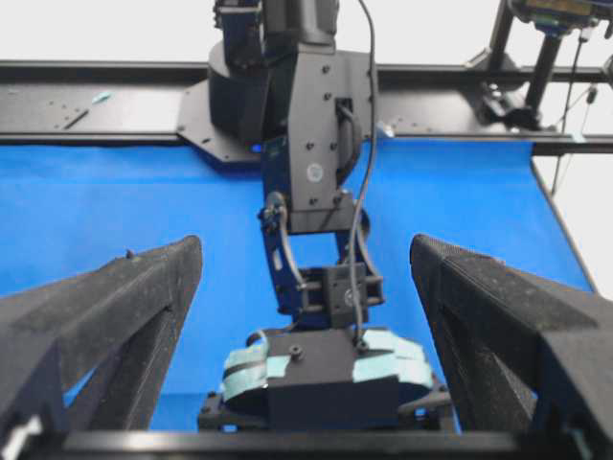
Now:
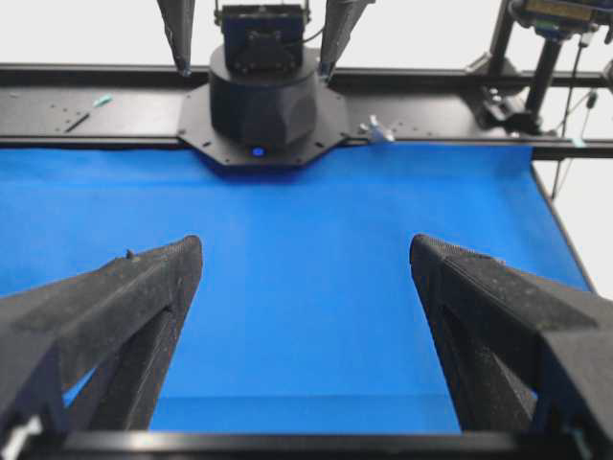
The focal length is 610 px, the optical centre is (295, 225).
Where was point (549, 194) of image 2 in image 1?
[549, 190]
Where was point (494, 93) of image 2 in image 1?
[494, 88]
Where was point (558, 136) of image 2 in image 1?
[558, 132]
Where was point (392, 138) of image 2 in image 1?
[391, 134]
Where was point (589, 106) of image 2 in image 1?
[589, 102]
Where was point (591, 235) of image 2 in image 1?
[591, 231]
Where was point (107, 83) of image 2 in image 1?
[106, 80]
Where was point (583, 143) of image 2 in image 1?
[583, 138]
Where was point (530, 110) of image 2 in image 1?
[530, 106]
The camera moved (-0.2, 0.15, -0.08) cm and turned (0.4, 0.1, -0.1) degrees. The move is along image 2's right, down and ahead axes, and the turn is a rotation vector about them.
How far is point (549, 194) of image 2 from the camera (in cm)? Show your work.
Match in image 1: (549, 190)
Lens distortion: small
Corrected for the turn = (549, 190) rotated by (-0.4, -0.1, 0.1) degrees = (548, 195)
Shift in x = 548 - 549 = -1 px, too small to triangulate
Estimated depth: about 68.0 cm
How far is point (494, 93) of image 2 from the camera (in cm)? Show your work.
Match in image 1: (494, 88)
Lens distortion: small
Corrected for the turn = (494, 88) rotated by (-0.4, -0.1, 0.1) degrees = (493, 93)
Shift in x = 493 - 494 = -1 px, too small to triangulate
Estimated depth: about 83.2 cm
